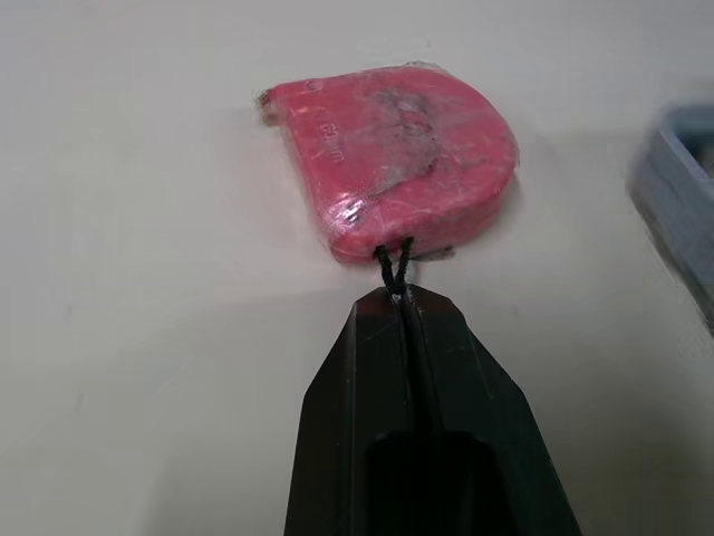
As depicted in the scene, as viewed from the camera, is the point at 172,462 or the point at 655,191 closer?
the point at 172,462

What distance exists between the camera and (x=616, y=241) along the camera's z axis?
10.9 cm

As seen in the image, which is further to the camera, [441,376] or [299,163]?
[299,163]

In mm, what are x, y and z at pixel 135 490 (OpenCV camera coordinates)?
(-40, 40, 78)

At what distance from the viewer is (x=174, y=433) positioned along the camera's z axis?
0.08 metres

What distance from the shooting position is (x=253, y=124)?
0.13 meters

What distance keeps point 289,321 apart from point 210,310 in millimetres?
18

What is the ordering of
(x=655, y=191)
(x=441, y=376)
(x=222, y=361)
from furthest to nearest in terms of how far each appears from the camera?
(x=655, y=191) > (x=222, y=361) > (x=441, y=376)

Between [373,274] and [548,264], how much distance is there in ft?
0.14

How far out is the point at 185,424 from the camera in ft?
0.28

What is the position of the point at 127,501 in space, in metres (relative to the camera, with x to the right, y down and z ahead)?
(-0.041, 0.042, 0.077)

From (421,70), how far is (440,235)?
0.05 meters

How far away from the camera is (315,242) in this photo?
4.12 inches

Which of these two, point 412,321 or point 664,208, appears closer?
point 412,321

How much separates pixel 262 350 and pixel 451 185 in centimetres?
5.6

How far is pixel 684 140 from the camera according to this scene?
0.11 meters

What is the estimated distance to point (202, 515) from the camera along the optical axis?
76 mm

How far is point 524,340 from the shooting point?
9.4 cm

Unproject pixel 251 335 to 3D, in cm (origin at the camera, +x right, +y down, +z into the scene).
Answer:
(-2.3, 1.5, 9.3)

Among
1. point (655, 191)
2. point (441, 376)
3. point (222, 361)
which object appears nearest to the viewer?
point (441, 376)

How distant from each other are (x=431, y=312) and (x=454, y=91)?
6.6cm

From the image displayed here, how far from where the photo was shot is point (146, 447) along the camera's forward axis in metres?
0.08

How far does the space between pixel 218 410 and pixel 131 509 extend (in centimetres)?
2.1
